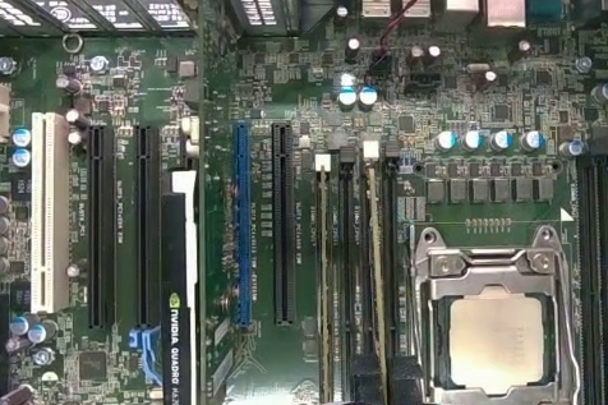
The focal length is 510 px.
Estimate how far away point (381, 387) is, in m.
0.140
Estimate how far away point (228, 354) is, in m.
0.194
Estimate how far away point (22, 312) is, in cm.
22.1
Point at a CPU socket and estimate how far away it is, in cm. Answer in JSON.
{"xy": [494, 305], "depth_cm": 22.9}
